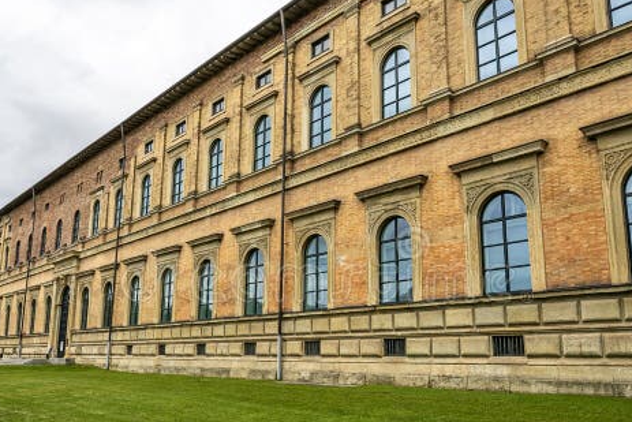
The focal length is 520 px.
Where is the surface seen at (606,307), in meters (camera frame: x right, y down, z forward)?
(6.16, 2.07, 10.70)

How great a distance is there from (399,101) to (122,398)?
11683mm

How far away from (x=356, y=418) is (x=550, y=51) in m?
10.1

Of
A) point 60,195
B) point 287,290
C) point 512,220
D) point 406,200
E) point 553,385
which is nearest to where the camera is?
point 553,385

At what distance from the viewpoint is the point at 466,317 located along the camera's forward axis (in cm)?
1288

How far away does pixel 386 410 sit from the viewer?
29.4ft

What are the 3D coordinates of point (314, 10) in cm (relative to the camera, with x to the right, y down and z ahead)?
(-3, -766, 2101)

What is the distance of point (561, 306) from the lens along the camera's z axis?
1134cm

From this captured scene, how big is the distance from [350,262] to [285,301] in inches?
127

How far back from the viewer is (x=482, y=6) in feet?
49.9

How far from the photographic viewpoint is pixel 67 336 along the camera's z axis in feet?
108

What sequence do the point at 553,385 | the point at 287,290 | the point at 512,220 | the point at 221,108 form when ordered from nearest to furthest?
the point at 553,385, the point at 512,220, the point at 287,290, the point at 221,108

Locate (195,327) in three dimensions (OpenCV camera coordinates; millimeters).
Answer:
(-5229, 5110, 22390)

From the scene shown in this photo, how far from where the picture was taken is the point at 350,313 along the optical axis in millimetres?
15827

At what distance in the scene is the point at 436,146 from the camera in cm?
1498

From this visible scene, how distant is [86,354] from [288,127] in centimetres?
1940

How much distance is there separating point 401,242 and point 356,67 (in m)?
6.65

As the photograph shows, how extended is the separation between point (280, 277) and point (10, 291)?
34.1m

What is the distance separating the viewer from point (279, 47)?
72.6 ft

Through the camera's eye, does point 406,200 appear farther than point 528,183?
Yes

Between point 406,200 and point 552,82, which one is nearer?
point 552,82

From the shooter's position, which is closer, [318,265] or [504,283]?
[504,283]

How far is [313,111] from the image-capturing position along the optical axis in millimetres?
20058
